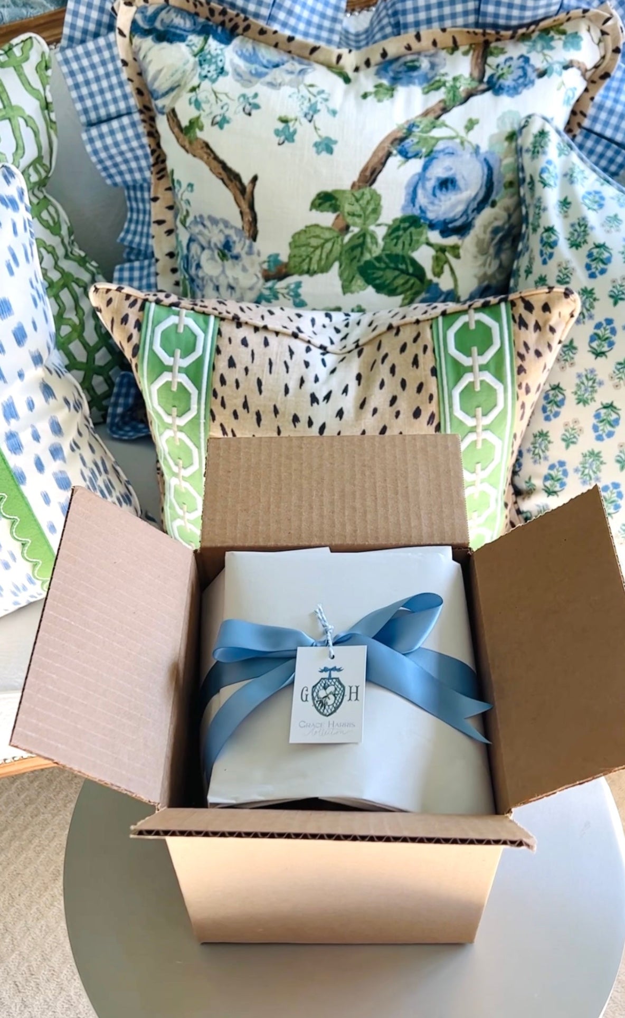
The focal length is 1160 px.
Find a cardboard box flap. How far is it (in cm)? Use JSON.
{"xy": [334, 827], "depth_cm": 73.9}
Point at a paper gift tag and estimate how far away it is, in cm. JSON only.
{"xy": [328, 694], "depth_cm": 86.0}
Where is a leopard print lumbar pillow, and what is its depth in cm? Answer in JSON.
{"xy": [339, 382], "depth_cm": 112.3}
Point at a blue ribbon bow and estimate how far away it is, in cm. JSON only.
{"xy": [383, 667], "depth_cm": 86.5}
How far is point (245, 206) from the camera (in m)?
1.180
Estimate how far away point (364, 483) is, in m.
0.978
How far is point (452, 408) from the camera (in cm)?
109.2
